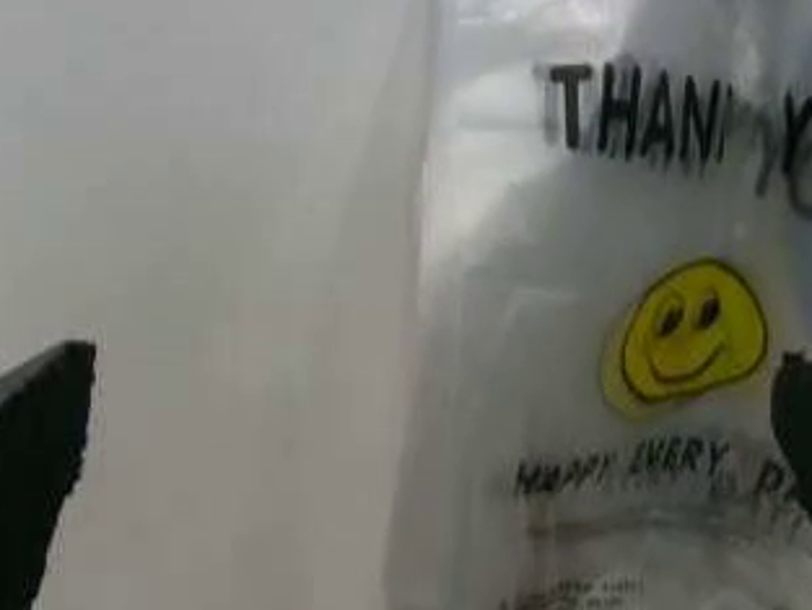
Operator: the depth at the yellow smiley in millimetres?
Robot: around 436 mm
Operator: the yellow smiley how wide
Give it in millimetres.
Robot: around 64 mm
